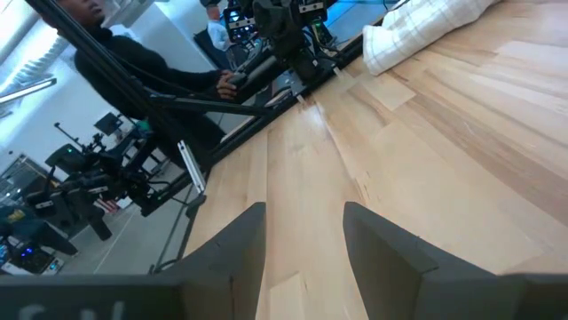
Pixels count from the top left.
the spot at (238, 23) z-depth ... 50.5 centimeters
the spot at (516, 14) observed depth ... 38.6 centimeters
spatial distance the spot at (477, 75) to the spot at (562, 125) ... 13.8 centimeters
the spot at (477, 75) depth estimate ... 35.0 centimeters
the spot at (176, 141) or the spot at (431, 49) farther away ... the spot at (176, 141)
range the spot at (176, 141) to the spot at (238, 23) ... 37.8 centimeters
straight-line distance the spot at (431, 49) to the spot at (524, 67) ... 18.2 centimeters
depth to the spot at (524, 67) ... 30.8 centimeters
